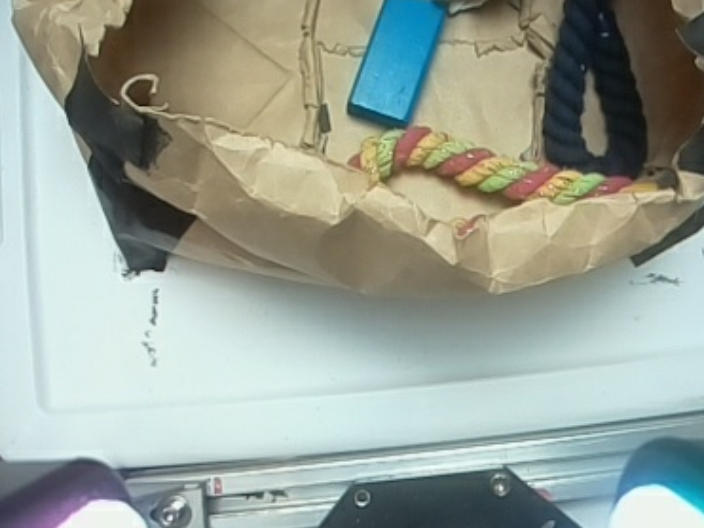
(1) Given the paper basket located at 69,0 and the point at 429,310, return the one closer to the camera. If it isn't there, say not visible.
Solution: Closer: the paper basket located at 69,0
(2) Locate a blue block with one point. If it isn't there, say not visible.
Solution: 397,56
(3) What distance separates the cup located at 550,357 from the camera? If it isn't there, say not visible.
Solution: not visible
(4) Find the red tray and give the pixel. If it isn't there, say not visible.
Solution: not visible
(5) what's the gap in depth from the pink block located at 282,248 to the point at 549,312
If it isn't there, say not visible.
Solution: not visible
